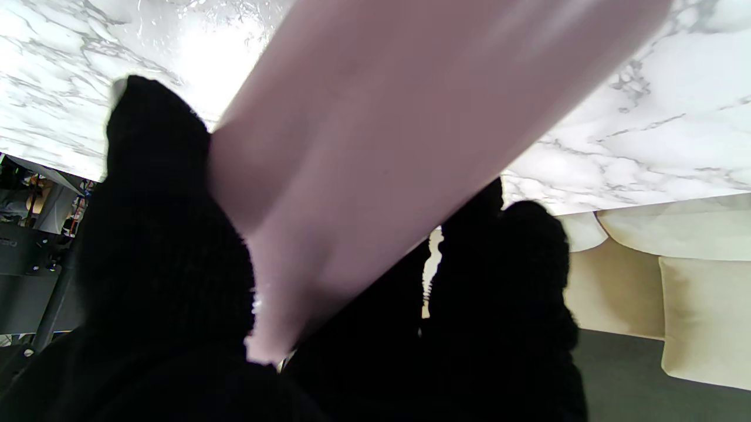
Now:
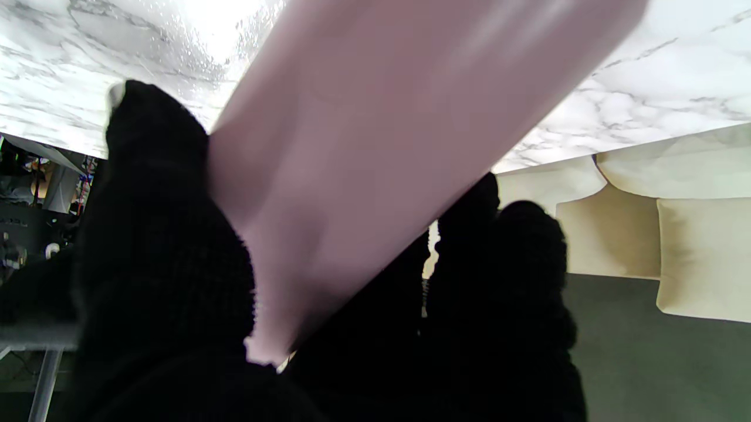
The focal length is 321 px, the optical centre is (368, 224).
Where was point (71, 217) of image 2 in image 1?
[63, 238]
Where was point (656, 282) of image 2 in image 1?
[660, 343]
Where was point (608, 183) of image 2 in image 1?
[609, 237]
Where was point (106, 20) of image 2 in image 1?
[118, 61]
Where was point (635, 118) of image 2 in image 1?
[639, 182]
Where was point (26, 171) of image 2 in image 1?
[23, 185]
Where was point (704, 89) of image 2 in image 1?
[709, 160]
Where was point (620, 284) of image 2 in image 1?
[623, 342]
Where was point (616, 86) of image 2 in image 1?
[622, 152]
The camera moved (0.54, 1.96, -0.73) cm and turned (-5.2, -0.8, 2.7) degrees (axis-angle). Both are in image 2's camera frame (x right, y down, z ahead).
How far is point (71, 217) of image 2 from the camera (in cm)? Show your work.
In image 1: (63, 238)
Lens distortion: small
Corrected for the turn = (63, 238) rotated by (5.2, 0.8, -2.7) degrees = (72, 223)
Disparity in y = 223 - 217 = 6 px, too small to triangulate
Depth by eye: about 96.1 cm
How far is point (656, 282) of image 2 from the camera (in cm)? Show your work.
In image 1: (660, 343)
Lens distortion: small
Corrected for the turn = (660, 343) rotated by (5.2, 0.8, -2.7) degrees = (665, 299)
Disparity in y = 299 - 282 = 17 px
Pixels from centre = 299 - 224 = 75 px
Depth = (focal length * move down - pixels from centre * move ahead) / disparity = (321 * 1.96 - 75 * (-0.73)) / 17 = (629.16 - (-54.75)) / 17 = 683.91 / 17 = 40.2 cm
